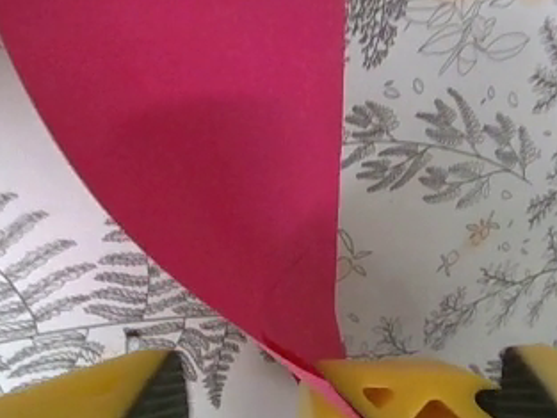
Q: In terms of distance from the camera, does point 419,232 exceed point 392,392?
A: Yes.
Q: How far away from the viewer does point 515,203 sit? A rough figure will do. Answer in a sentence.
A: That's 10 in.
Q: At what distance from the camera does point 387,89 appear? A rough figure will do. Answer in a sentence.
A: It's 7 in away.
